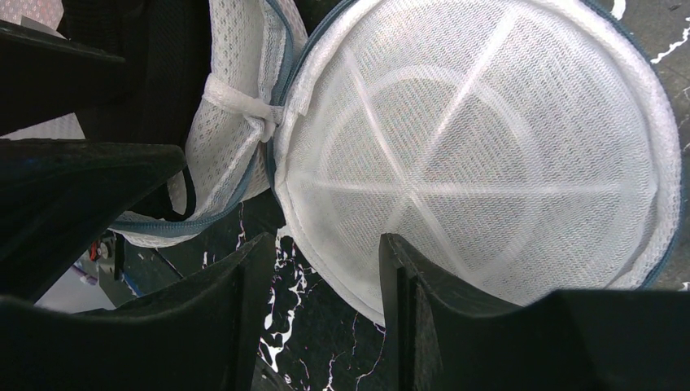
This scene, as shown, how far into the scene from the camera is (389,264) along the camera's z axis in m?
0.12

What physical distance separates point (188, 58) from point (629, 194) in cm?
16.7

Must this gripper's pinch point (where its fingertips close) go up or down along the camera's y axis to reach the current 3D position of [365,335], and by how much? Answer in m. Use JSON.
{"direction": "down", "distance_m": 0.060}

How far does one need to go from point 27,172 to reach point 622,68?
168 mm

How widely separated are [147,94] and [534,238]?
0.545ft

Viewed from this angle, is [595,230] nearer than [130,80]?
Yes

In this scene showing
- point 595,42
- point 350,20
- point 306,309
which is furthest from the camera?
point 306,309

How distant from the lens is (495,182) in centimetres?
12.9

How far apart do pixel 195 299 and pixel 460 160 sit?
0.10m

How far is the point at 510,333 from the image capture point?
4.4cm

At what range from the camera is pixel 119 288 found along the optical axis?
41.2 cm

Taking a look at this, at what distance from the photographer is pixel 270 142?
0.568ft

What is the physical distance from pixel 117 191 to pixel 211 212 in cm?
5.2

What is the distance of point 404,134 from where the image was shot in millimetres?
142

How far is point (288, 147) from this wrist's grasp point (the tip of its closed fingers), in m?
0.05

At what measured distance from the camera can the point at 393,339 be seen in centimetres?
11.8

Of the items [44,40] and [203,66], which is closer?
[44,40]

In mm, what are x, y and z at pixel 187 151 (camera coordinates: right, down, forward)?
(-66, -20, 147)

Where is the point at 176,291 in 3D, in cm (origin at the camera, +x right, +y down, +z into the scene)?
(-4.0, 2.2, 8.3)

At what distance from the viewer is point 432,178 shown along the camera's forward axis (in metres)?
0.14

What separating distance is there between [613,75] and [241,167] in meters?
0.14

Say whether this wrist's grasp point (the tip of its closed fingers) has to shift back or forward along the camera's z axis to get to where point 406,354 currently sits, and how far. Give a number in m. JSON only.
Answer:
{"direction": "back", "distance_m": 0.054}

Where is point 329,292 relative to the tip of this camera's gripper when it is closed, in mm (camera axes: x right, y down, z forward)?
(-2, 39, 62)

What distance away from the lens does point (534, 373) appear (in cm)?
4.1

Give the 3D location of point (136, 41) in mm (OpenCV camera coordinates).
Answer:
(-92, -69, 153)

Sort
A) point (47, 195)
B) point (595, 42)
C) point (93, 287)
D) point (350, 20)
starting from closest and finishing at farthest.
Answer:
point (47, 195) < point (595, 42) < point (350, 20) < point (93, 287)

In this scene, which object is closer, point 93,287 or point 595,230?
point 595,230
